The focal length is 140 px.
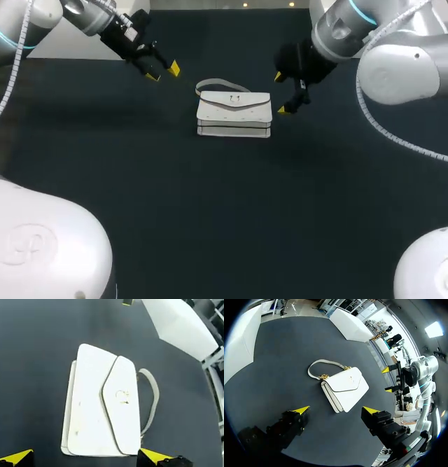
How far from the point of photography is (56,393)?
0.853ft

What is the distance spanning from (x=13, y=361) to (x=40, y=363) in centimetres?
6.1

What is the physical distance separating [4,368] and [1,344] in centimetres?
7.8

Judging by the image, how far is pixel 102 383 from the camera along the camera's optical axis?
24.7 centimetres

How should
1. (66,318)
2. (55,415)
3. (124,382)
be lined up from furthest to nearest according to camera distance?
(66,318) > (124,382) > (55,415)

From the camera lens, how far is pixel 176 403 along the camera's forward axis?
0.403 m

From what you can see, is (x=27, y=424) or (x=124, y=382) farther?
(x=124, y=382)

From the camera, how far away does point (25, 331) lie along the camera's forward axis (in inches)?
11.92

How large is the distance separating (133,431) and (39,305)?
0.455 metres

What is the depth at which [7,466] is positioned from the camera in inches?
2.23

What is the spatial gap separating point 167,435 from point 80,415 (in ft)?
0.800

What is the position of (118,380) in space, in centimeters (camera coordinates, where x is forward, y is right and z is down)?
(26.2, 1.2, -0.5)

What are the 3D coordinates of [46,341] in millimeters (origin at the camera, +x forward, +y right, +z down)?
(311, -154, -104)

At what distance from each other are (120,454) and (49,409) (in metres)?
0.147

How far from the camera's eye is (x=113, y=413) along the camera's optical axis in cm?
22.5

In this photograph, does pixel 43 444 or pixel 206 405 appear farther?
pixel 206 405

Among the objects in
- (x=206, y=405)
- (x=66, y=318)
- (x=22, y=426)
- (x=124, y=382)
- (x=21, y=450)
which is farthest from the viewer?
(x=206, y=405)

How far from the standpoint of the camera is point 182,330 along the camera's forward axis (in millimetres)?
507

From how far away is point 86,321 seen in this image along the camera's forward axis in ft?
1.342

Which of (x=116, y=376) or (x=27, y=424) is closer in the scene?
(x=27, y=424)

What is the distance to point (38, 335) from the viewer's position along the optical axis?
0.311m

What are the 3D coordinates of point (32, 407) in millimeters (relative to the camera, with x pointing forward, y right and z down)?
(227, -142, 42)

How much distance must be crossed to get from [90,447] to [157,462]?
128 mm
